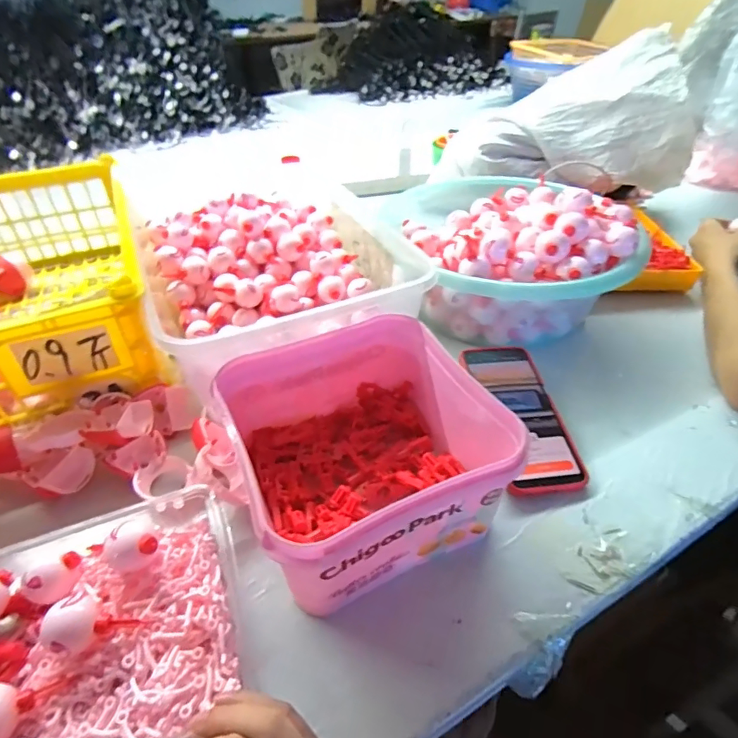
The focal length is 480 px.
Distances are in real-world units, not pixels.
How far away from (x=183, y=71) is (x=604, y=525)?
141.5cm

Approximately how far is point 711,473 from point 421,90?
5.101 feet

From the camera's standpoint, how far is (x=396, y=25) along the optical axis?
1630 millimetres

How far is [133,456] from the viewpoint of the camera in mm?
444

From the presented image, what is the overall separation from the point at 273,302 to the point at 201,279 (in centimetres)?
10.6

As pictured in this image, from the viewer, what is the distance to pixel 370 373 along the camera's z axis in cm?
48.0

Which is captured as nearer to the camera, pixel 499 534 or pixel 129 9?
pixel 499 534

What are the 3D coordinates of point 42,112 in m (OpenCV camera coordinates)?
(-0.790, -0.620, 1.140)

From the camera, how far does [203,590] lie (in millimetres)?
344

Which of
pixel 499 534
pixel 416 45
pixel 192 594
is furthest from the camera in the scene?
pixel 416 45

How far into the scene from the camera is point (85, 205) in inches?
29.22

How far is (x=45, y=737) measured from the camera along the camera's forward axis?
28.5cm

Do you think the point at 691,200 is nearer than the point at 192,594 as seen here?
No

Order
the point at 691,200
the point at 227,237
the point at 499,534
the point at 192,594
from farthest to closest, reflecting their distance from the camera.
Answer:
the point at 691,200
the point at 227,237
the point at 499,534
the point at 192,594

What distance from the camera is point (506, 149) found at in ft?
2.68

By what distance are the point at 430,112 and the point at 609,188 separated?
0.88 metres

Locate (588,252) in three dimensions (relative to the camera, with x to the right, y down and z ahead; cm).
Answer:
(23.4, -12.4, 51.3)

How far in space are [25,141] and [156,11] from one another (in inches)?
18.38

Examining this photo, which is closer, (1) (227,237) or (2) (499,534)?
(2) (499,534)

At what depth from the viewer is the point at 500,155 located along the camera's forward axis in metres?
0.82

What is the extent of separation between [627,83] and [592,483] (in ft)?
2.19

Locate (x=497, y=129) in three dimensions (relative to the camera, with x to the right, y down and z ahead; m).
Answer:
(0.215, -0.402, 0.805)

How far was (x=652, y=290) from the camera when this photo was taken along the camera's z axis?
0.64 m
